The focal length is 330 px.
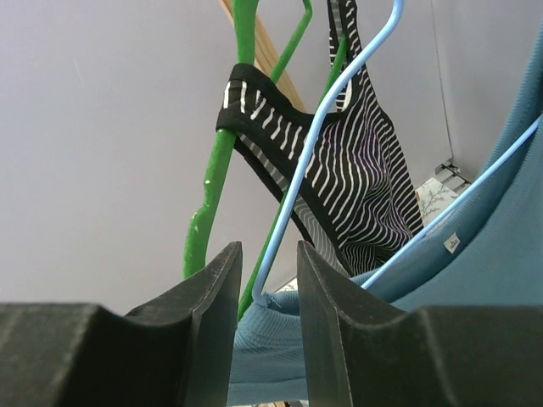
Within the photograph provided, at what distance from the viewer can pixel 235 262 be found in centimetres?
12.0

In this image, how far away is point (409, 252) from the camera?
21.7 centimetres

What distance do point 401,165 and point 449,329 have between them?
468mm

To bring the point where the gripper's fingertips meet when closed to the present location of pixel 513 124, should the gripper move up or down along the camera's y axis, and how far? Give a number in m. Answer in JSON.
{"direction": "up", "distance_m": 0.069}

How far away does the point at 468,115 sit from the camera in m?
0.534

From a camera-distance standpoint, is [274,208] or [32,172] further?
[274,208]

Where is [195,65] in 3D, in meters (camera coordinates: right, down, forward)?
(-0.093, -0.174, 0.407)

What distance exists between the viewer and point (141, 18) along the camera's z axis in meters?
0.361

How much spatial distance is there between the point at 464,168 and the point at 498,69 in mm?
252

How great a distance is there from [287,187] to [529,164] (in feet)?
0.488

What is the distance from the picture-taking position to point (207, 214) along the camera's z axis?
6.43 inches

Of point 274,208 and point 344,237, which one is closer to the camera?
point 344,237

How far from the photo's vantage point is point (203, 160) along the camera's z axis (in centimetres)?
48.5

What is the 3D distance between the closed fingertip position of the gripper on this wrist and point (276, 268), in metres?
0.520

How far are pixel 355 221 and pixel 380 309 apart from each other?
0.670ft

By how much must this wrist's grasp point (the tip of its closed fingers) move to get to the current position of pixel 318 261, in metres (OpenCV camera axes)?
(0.018, 0.000, -0.034)

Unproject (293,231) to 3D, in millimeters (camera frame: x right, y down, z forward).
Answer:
(42, 45, 633)

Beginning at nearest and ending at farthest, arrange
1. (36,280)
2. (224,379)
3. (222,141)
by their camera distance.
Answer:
(224,379)
(222,141)
(36,280)

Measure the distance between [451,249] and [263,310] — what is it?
0.147 m

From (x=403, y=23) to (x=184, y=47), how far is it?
29.7 centimetres

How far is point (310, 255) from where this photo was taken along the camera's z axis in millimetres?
122

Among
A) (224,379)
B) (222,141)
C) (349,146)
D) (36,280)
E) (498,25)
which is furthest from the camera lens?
(36,280)

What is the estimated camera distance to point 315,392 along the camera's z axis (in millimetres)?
89

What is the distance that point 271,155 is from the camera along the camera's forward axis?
199mm

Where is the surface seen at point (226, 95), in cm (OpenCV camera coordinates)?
(-2.5, -6.2, 18.3)

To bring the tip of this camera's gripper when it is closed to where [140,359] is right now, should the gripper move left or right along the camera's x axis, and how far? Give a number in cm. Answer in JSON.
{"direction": "left", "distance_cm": 1.6}

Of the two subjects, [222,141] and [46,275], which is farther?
[46,275]
